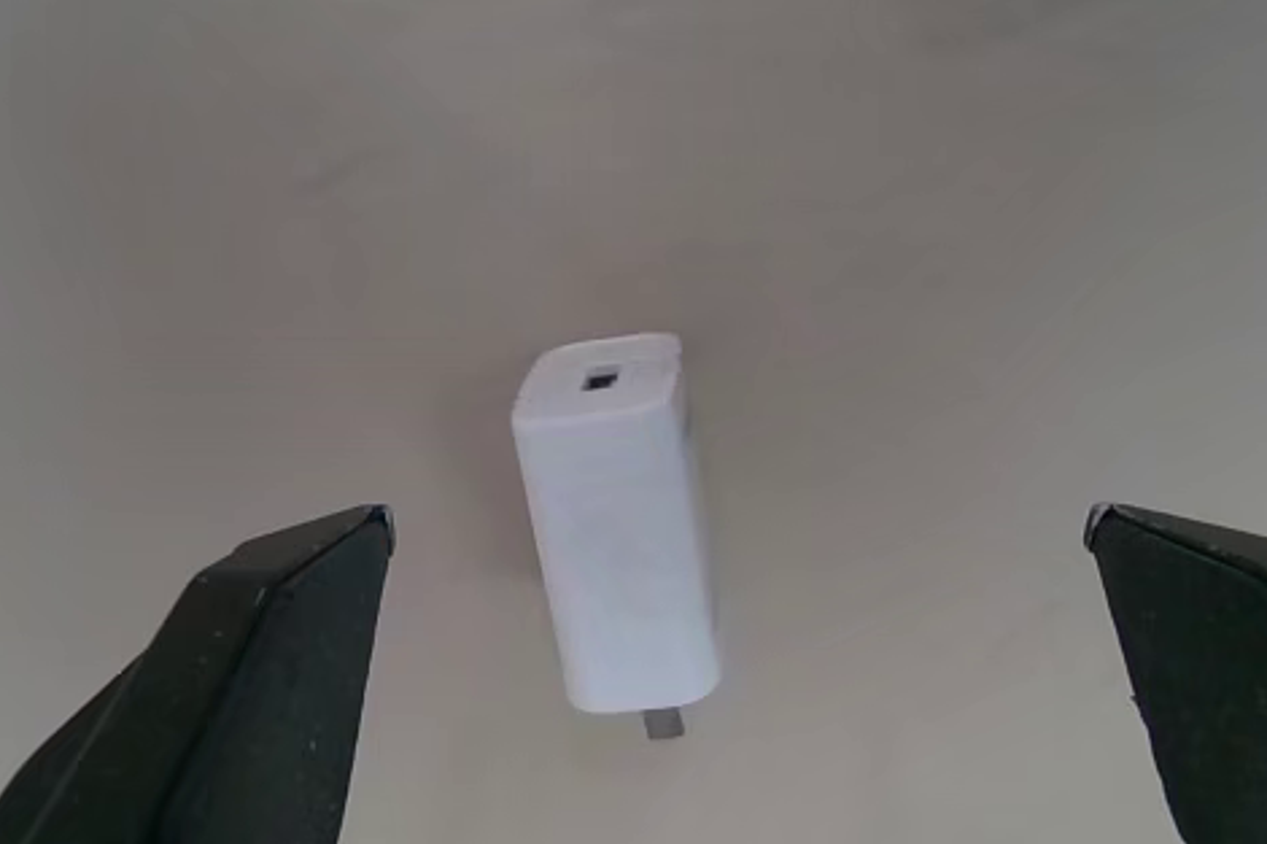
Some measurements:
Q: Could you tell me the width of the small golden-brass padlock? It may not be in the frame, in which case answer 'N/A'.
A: N/A
Q: Point to the white charger. It may not be in the frame, in which case answer 'N/A'.
A: <618, 524>
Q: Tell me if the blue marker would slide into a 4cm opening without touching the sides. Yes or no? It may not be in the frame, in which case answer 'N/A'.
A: N/A
